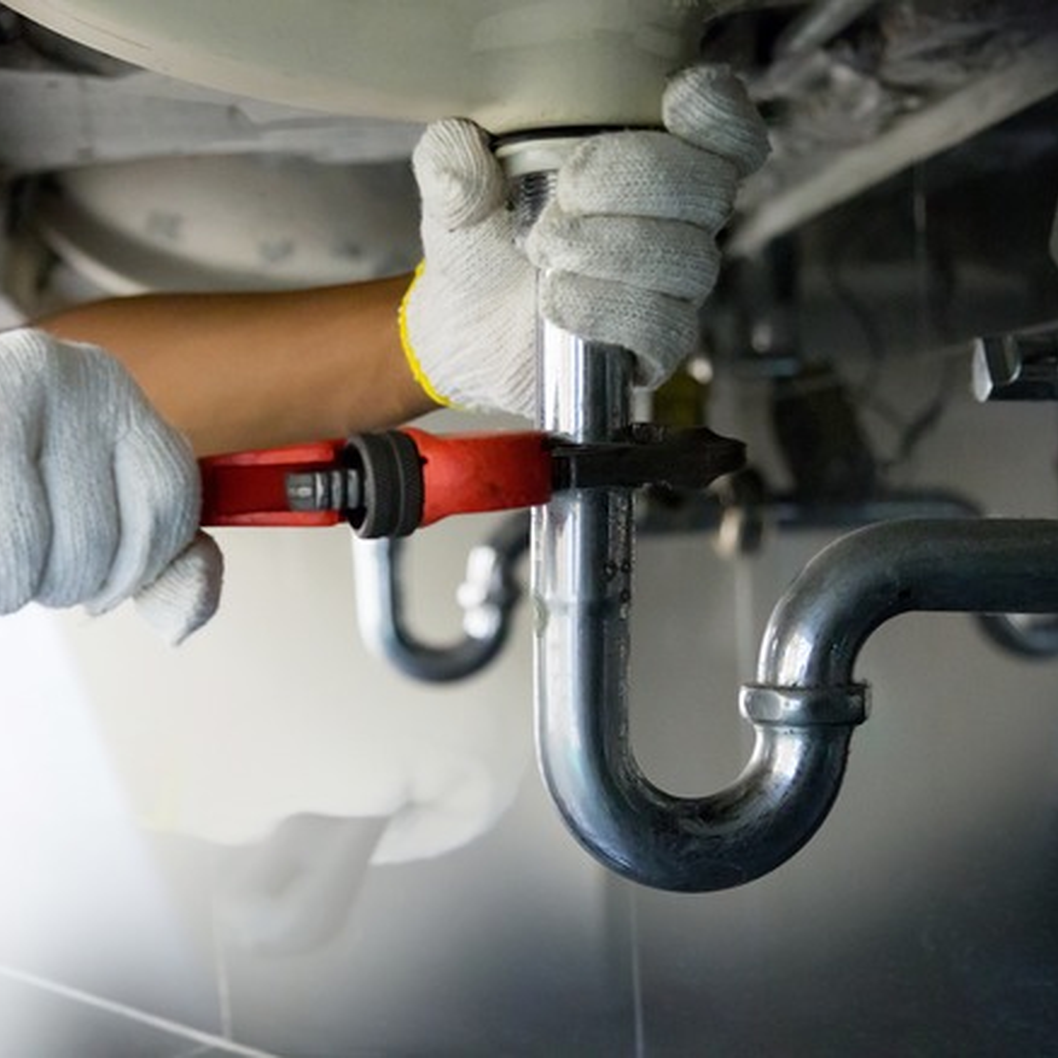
The 3D distance between the pipe slip nut @ (805, 706) and the white work glove @ (10, 481) comes to 28.2 centimeters.
The physical length of the pipe slip nut @ (805, 706) comes to roughly 4.5 centimeters.
